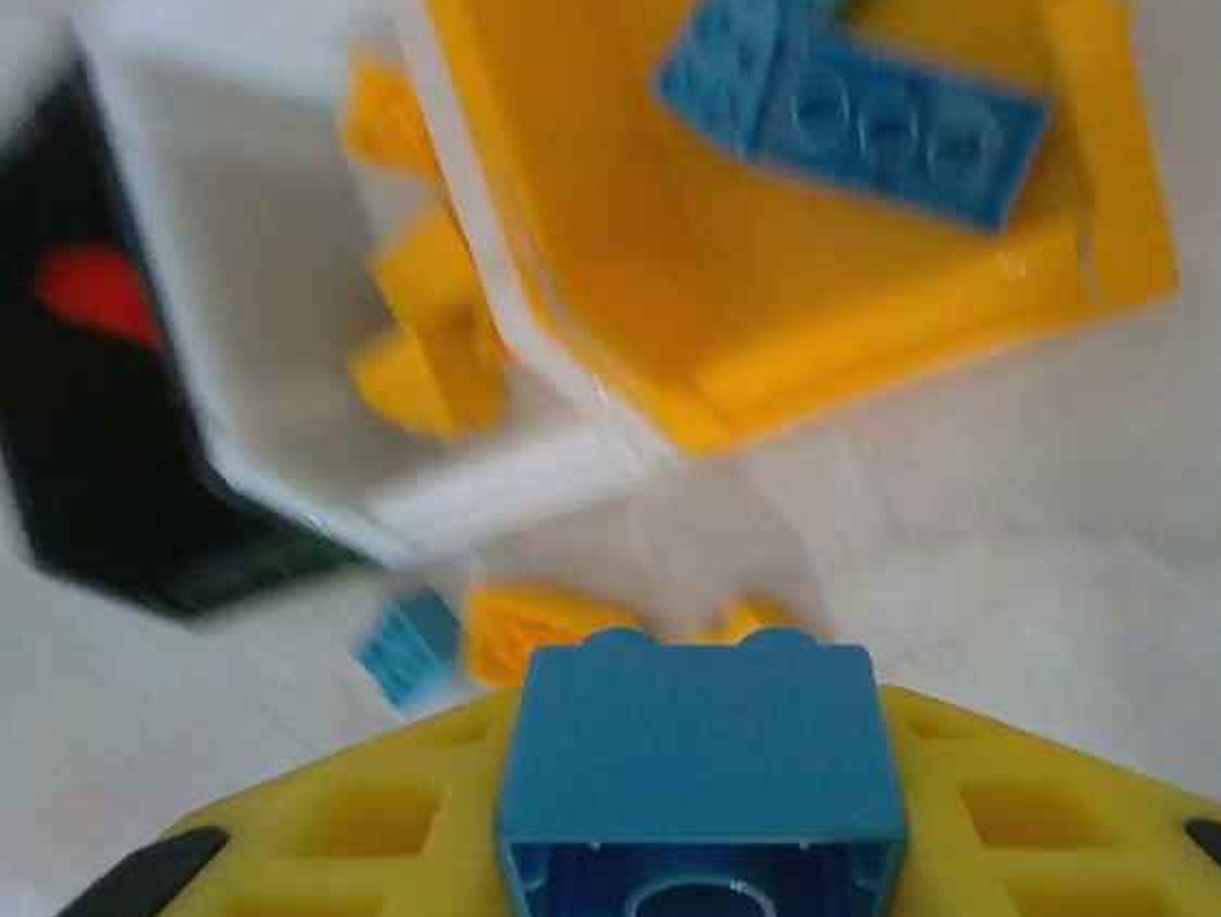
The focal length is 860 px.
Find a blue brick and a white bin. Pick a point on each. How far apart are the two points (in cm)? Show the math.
Blue brick: at (700, 779), depth ≈ 6.3 cm
White bin: at (242, 172), depth ≈ 26.9 cm
Difference across the image ≈ 17.5 cm
Depth difference = 26.9 - 6.3 = 20.6 cm
Straight-line distance = √(difference across the image² + depth difference²) = √(17.5² + 20.6²) = 27.0 cm
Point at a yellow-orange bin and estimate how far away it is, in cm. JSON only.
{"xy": [568, 129], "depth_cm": 20.5}
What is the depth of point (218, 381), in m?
0.24
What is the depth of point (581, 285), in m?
0.19
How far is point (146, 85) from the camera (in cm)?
24.9
